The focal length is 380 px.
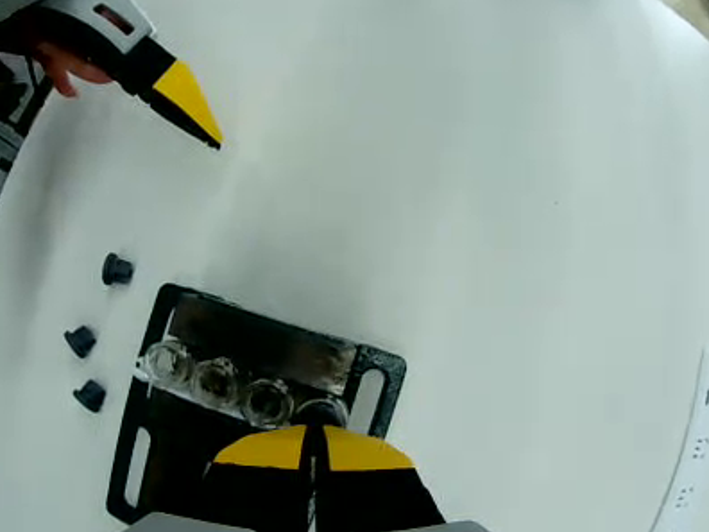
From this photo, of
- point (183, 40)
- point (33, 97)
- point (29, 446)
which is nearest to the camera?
point (29, 446)

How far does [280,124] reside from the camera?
0.694ft

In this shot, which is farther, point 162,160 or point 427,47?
point 427,47

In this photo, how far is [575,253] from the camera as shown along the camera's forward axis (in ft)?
0.679

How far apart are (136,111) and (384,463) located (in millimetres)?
249

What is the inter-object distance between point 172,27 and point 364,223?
0.707 ft

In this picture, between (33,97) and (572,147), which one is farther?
(33,97)

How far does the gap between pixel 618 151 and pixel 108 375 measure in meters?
0.372

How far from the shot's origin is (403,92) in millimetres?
221

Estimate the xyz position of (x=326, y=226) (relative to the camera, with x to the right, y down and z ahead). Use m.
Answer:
(-0.015, -0.021, 0.201)

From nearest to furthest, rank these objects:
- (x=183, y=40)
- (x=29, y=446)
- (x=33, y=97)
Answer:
(x=29, y=446) → (x=183, y=40) → (x=33, y=97)

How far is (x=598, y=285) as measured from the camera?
0.204m

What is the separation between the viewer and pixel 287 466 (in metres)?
0.080

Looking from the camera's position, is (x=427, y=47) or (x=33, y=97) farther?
(x=33, y=97)

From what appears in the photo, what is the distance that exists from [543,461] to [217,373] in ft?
0.612

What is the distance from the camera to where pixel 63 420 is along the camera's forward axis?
16.9 cm

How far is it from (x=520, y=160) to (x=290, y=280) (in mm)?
157

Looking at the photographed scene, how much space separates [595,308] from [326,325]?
0.165 m

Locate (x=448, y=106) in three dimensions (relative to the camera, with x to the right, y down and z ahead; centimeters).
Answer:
(6.2, -9.9, 22.1)

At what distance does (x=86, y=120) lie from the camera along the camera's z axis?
20.7 centimetres

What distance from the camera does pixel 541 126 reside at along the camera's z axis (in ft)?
0.732

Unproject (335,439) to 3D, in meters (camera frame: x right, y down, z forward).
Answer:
(-0.004, 0.048, 0.098)

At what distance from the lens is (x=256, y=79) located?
217 millimetres
